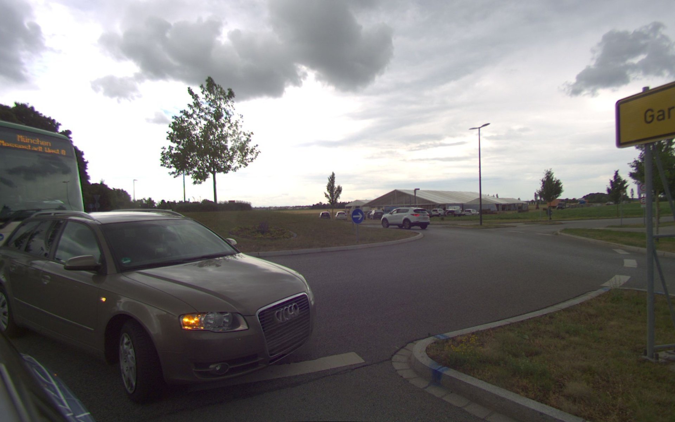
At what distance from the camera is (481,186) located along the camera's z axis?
97.0ft

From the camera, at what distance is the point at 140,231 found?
443 centimetres

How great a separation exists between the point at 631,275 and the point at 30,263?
9.82 m

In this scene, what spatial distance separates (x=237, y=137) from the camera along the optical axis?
21.2 meters

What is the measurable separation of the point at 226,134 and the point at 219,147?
1.16m

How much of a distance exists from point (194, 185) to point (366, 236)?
978 cm

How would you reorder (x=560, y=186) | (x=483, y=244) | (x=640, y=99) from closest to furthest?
(x=640, y=99), (x=483, y=244), (x=560, y=186)

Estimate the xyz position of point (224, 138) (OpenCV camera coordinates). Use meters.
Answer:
(-6.77, -4.36, 21.93)

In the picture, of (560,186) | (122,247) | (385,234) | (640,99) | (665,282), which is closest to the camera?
(640,99)

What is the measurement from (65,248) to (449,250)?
10177mm

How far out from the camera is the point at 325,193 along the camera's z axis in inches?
1615

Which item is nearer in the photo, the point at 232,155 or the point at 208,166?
the point at 232,155

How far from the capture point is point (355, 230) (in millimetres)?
17464

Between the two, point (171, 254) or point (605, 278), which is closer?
point (171, 254)

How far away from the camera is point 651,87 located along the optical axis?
3.11 m

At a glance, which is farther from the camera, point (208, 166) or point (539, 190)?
point (539, 190)

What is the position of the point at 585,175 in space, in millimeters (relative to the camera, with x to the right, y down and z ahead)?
(2443, -319, 3386)

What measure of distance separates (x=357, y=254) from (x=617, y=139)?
7.84 m

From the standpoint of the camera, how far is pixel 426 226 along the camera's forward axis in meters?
25.9

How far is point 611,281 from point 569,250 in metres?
5.65

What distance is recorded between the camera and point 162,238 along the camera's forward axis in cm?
438

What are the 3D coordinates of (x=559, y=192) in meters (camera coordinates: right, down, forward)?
(27.03, -1.97, 41.71)

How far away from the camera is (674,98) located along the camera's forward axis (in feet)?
9.63
